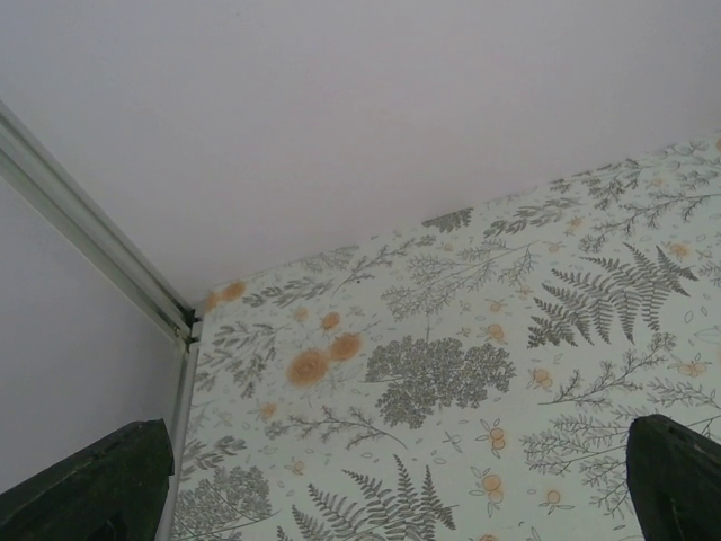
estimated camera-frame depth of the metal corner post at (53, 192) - 44.8 centimeters
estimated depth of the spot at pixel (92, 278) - 49.3 centimeters
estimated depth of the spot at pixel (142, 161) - 46.8 centimeters
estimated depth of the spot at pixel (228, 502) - 40.3 centimeters
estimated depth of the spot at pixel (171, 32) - 39.1 centimeters
